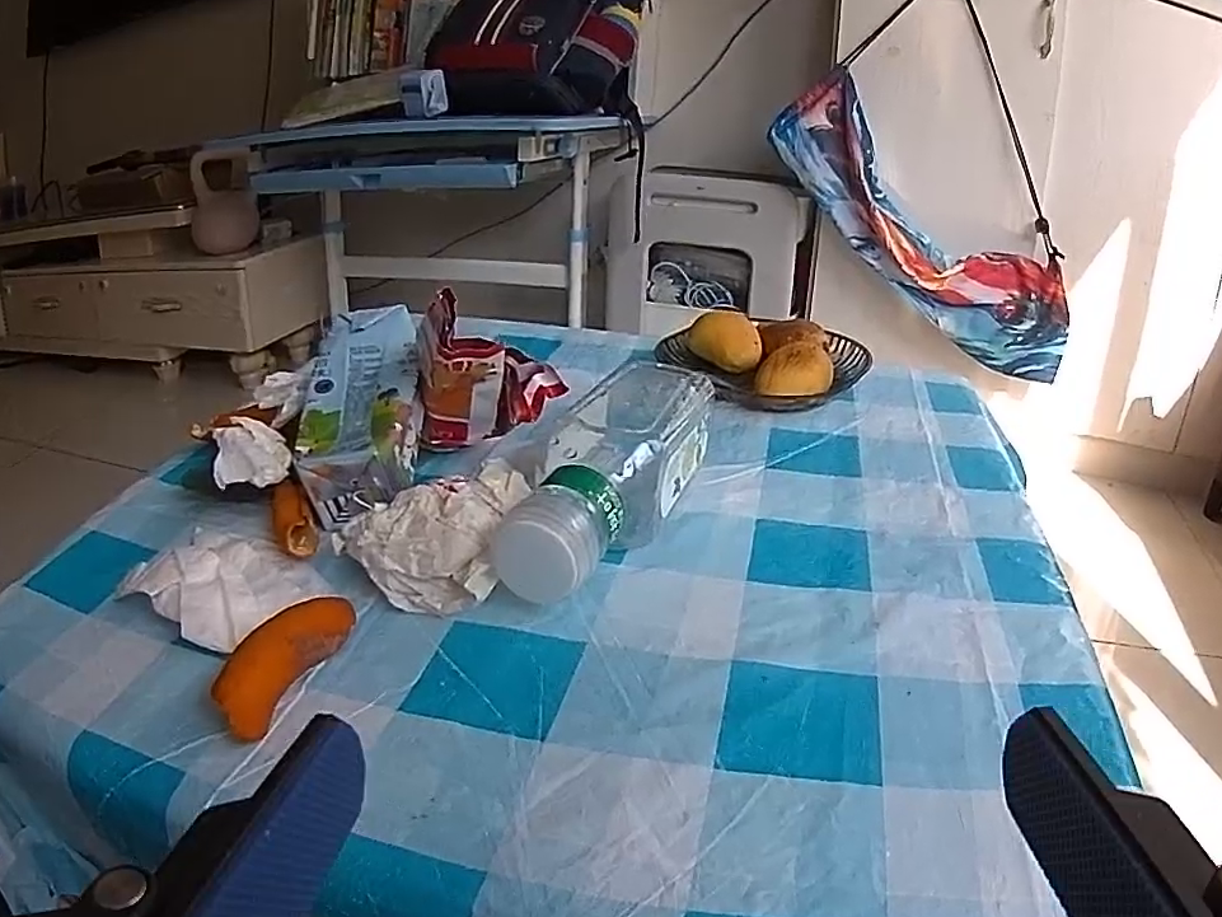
<question>To bring the white tissue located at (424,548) to the bottle, should the robot move it toward the left or the right side of the image?</question>
<answer>right</answer>
<question>Would the bottle turn out narrow enough for fingers spreading to 14 cm?</question>
<answer>yes</answer>
